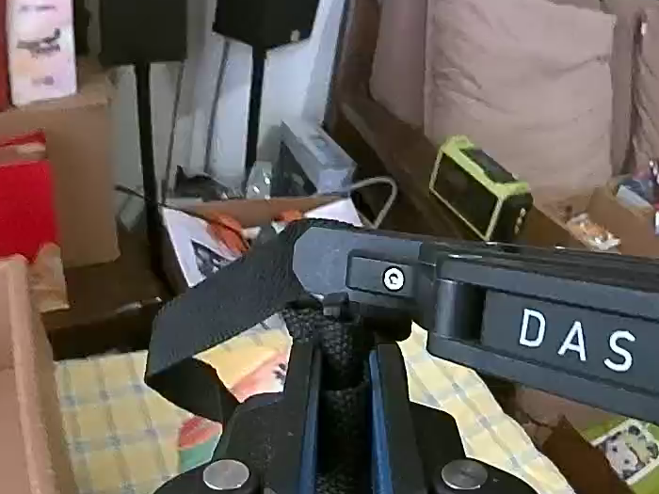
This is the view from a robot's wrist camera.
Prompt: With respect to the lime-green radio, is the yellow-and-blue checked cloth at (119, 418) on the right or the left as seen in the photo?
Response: left

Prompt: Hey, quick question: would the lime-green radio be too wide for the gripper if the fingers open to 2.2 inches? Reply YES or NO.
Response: YES

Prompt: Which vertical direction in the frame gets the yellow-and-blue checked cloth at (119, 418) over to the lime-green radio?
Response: up

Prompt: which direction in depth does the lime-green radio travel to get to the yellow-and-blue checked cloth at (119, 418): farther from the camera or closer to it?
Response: closer

